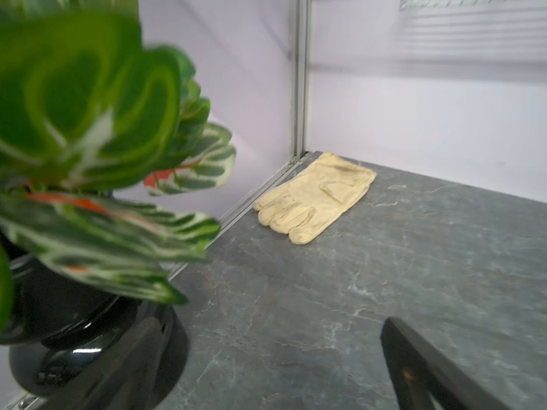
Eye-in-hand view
Am I right that point x=482, y=42 is closer to the camera than point x=39, y=206, or not?
(a) Yes (b) No
Answer: (b) No
Am I right that point x=355, y=188 is closer to the camera than point x=272, y=259, or not?
(a) Yes (b) No
Answer: (b) No
Am I right that point x=479, y=127 is closer to the camera than point x=477, y=15, or not?
(a) Yes (b) No
Answer: (b) No
